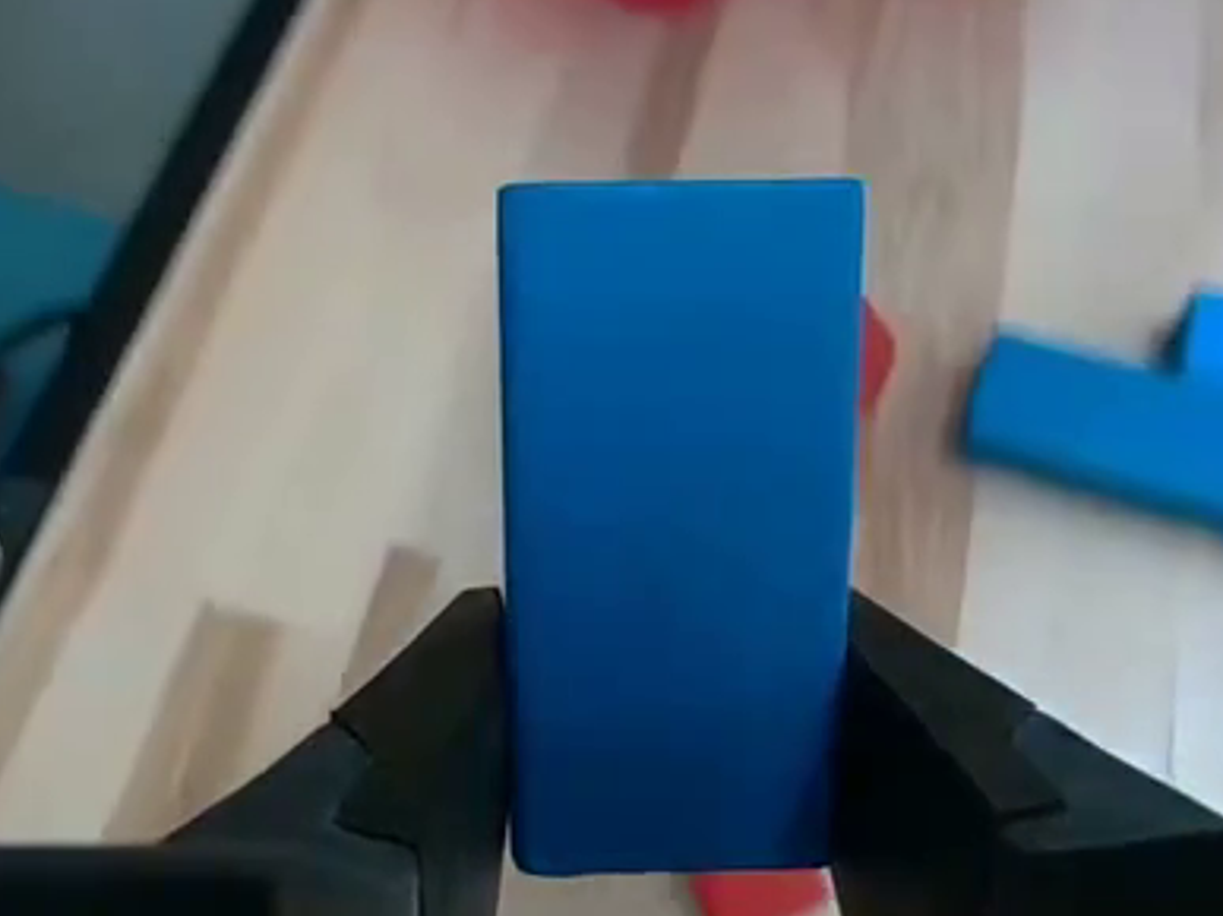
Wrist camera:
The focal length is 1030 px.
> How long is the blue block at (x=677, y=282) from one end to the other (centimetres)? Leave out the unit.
5.9
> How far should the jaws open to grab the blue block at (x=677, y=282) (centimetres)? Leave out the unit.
2.8
